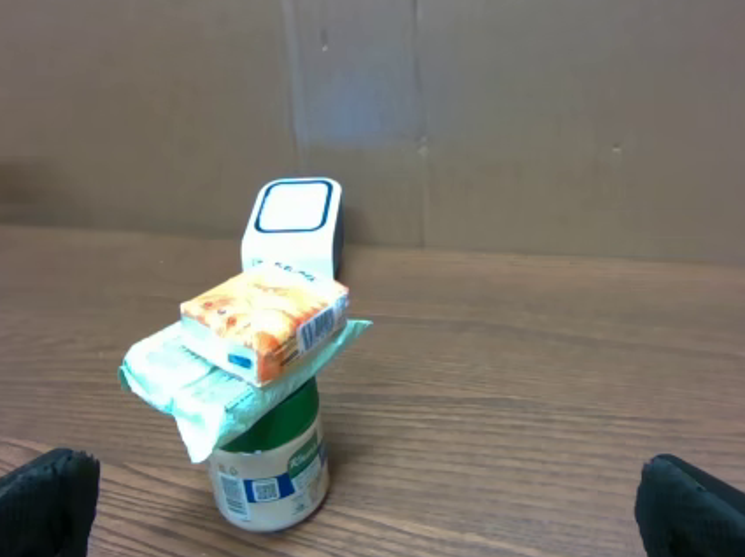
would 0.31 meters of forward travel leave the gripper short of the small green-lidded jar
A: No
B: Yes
A
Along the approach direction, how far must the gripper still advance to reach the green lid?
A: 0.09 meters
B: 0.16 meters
B
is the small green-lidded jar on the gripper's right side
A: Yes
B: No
B
